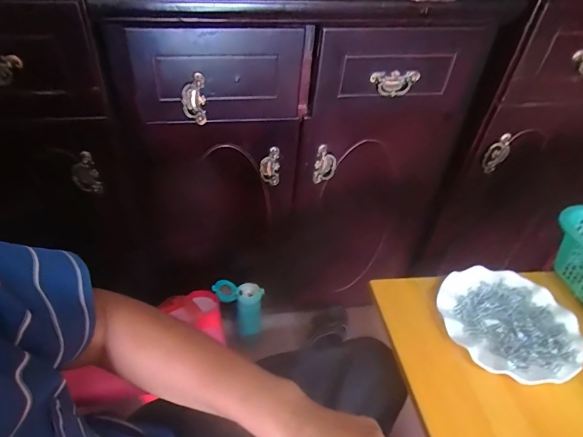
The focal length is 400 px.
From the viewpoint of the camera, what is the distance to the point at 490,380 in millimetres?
536

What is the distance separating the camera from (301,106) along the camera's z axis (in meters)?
0.749

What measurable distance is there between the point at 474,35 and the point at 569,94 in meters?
0.235

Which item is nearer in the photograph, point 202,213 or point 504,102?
point 504,102

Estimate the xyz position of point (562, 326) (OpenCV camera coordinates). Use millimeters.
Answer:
(375, 150, 588)

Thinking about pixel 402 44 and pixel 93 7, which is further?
pixel 402 44

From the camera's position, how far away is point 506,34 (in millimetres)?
705

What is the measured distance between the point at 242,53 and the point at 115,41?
19.5cm

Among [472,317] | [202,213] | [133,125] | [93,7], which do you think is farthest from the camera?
[202,213]

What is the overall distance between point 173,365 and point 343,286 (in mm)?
778

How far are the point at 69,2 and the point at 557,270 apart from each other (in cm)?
82.7

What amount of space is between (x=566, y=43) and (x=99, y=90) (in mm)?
781

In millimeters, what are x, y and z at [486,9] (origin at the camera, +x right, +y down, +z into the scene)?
(311, -337, 670)

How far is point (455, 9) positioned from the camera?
2.171 feet

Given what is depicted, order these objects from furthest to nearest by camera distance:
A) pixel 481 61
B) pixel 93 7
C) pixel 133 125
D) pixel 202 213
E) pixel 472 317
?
pixel 202 213, pixel 481 61, pixel 133 125, pixel 472 317, pixel 93 7

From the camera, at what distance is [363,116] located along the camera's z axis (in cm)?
77.1

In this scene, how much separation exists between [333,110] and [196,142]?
0.264 metres

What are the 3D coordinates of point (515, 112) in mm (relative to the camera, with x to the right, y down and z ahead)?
(422, -201, 795)

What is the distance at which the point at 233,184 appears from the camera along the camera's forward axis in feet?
3.090

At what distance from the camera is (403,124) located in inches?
32.15

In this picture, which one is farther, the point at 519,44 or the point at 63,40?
the point at 519,44

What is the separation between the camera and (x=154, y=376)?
0.377m

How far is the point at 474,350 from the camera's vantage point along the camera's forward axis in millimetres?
541
